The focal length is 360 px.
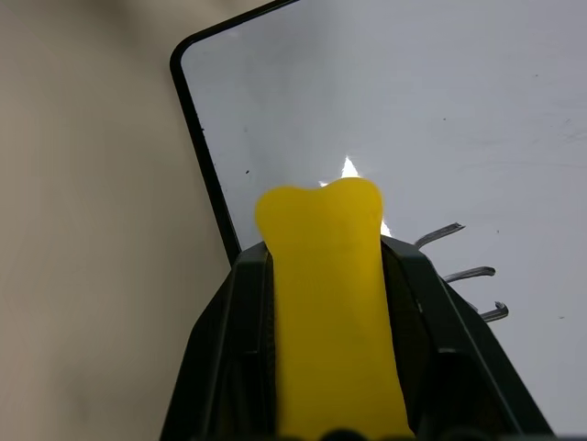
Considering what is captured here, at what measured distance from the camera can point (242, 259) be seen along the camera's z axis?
3.37 inches

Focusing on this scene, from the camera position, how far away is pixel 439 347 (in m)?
0.059

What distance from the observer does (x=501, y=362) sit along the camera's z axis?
2.37 inches

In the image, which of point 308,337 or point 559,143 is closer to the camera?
point 308,337

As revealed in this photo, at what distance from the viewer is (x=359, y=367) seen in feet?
0.242

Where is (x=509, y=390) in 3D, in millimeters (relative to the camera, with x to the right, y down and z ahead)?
(35, 27, 57)

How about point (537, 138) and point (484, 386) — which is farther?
point (537, 138)

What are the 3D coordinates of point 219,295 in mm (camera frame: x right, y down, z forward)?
(-14, 15, 73)

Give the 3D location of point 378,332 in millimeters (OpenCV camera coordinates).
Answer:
(19, 24, 76)

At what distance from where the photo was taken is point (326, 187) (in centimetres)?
9.2

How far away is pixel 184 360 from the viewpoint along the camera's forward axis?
6.1 centimetres

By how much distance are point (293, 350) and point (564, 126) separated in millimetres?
126

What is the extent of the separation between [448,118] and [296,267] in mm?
88

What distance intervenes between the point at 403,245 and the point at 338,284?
20 mm

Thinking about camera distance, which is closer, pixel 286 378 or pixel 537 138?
pixel 286 378

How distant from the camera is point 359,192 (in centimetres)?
9.1

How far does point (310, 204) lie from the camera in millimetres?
89

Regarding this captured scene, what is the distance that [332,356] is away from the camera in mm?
75

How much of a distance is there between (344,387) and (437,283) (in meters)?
0.028

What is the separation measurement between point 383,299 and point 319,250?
1.8cm
